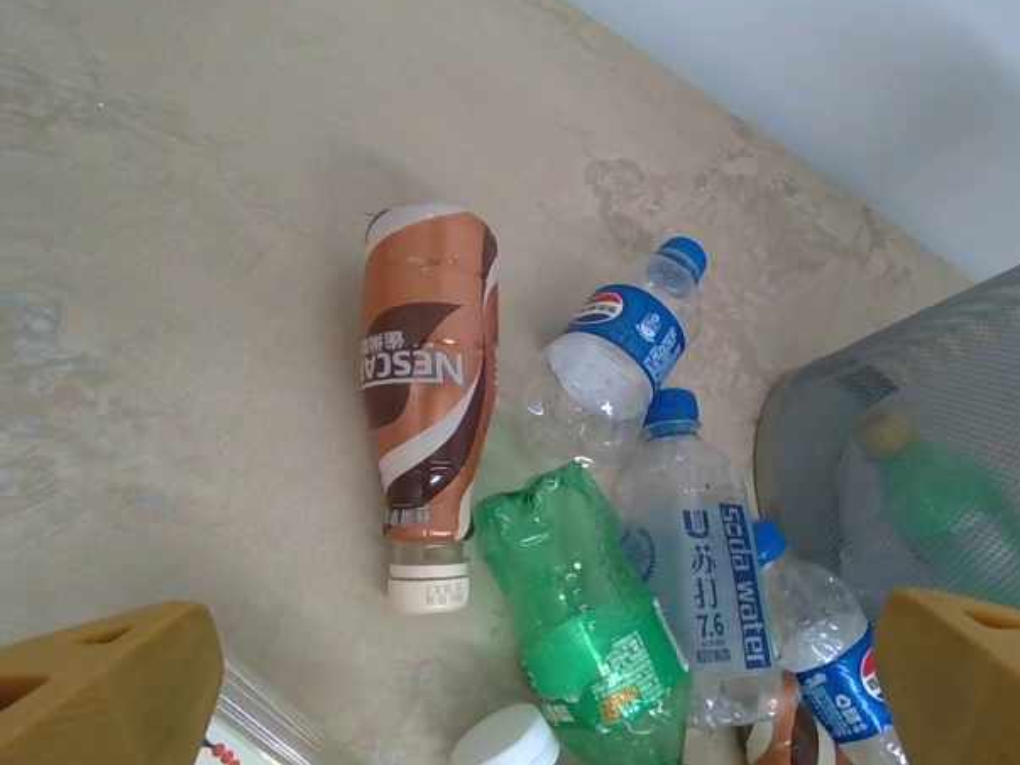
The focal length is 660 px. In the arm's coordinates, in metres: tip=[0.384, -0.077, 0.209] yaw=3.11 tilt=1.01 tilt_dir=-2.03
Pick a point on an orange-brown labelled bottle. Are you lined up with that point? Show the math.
Orange-brown labelled bottle: pixel (430, 319)
Going straight down, the gripper lands at: (254, 655)
Offset right in the picture ≈ 0.032 m
Offset up in the picture ≈ 0.121 m
Picture right, in the arm's axes = (cos(yaw), sin(yaw)) = (cos(3.11), sin(3.11)) = (-1.000, 0.032)
Picture up, in the arm's axes = (-sin(yaw), cos(yaw)) = (-0.032, -1.000)
Move = offset right × picture right + offset up × picture up = 0.032 × (-1.000, 0.032) + 0.121 × (-0.032, -1.000) = (-0.036, -0.120) m
New position = tip + move = (0.384, -0.077) + (-0.036, -0.120) = (0.348, -0.197) m
Distance to move = √((-0.036)² + (-0.120)²) = 0.125 m
Lined up (within 0.02 m)? 0.125 ≥ 0.02, so no
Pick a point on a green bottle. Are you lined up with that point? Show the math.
Green bottle: pixel (949, 506)
Going straight down, the gripper lands at: (254, 655)
Offset right in the picture ≈ 0.283 m
Offset up in the picture ≈ 0.069 m
Picture right, in the arm's axes = (cos(yaw), sin(yaw)) = (cos(3.11), sin(3.11)) = (-1.000, 0.032)
Picture up, in the arm's axes = (-sin(yaw), cos(yaw)) = (-0.032, -1.000)
Move = offset right × picture right + offset up × picture up = 0.283 × (-1.000, 0.032) + 0.069 × (-0.032, -1.000) = (-0.285, -0.060) m
New position = tip + move = (0.384, -0.077) + (-0.285, -0.060) = (0.099, -0.137) m
Distance to move = √((-0.285)² + (-0.060)²) = 0.291 m
Lined up (within 0.02 m)? 0.291 ≥ 0.02, so no
